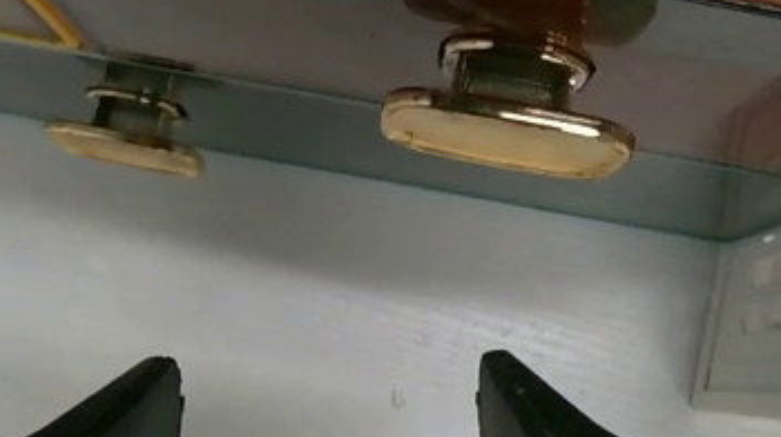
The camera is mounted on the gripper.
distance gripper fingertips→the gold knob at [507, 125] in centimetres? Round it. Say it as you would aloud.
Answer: five centimetres
